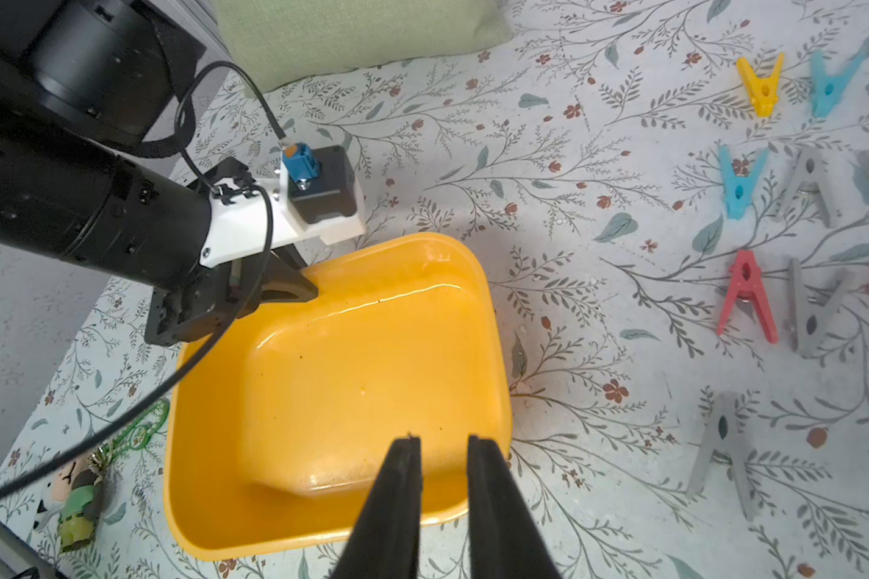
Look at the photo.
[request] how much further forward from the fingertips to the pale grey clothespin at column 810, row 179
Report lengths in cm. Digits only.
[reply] 19.8
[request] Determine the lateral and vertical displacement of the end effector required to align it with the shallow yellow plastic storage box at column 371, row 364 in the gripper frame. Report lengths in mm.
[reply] left: 61, down: 158
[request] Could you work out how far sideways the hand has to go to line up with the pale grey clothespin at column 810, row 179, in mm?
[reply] right: 244
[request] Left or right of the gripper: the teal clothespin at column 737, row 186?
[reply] right
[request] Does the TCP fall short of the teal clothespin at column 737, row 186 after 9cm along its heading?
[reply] yes
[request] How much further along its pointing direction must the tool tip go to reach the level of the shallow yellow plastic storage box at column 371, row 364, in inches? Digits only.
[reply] 7.8
